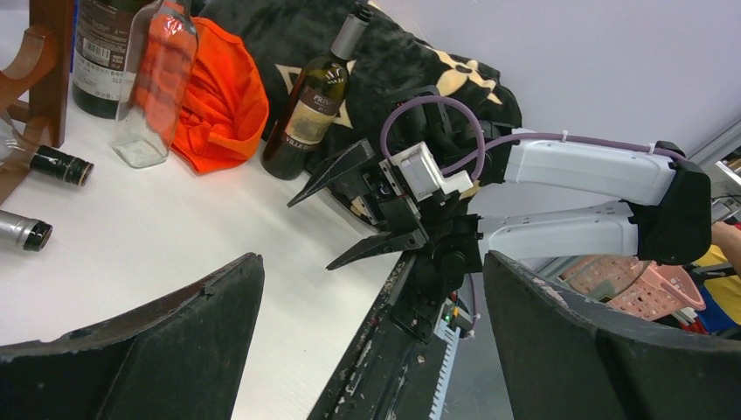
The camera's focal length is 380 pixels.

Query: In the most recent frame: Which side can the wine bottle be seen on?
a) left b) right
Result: a
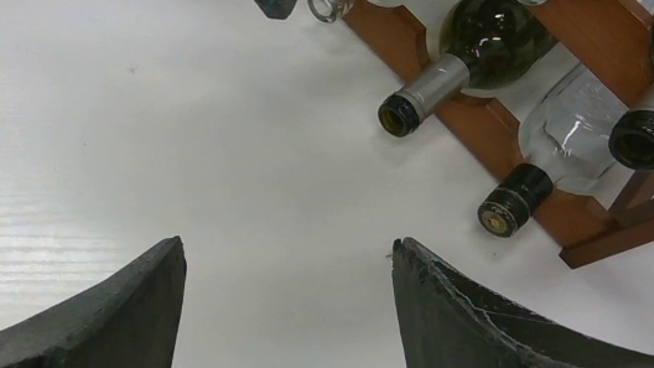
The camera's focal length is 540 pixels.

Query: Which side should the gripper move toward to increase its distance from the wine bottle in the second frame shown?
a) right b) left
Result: b
